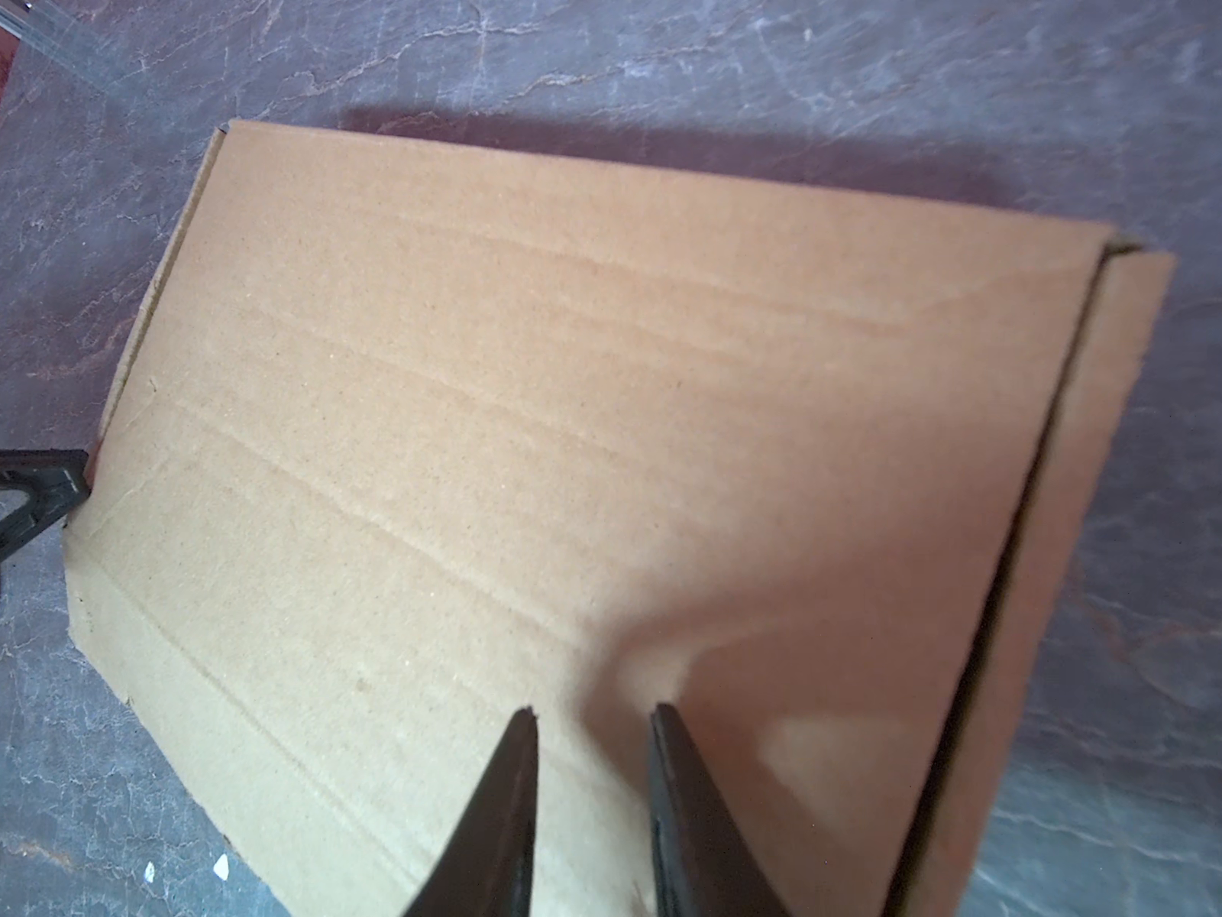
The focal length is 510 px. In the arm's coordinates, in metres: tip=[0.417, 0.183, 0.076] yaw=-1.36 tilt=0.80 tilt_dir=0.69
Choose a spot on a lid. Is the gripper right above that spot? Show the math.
Lid: at (538, 436)
Going straight down, the gripper lands at: (603, 732)
Offset right in the image ~ -0.016 m
Offset up in the image ~ 0.056 m
Image right, in the arm's axes = (cos(yaw), sin(yaw)) = (cos(-1.36), sin(-1.36)) = (0.209, -0.978)
Image up, in the arm's axes = (-sin(yaw), cos(yaw)) = (0.978, 0.209)
Move = offset right * image right + offset up * image up = -0.016 * (0.209, -0.978) + 0.056 * (0.978, 0.209) = (0.051, 0.027) m
Goal = tip + move = (0.417, 0.183) + (0.051, 0.027) = (0.468, 0.210) m
Length of the move = sqrt(0.051**2 + 0.027**2) = 0.058 m
Lined up (within 0.02 m)? 0.058 >= 0.02, so no
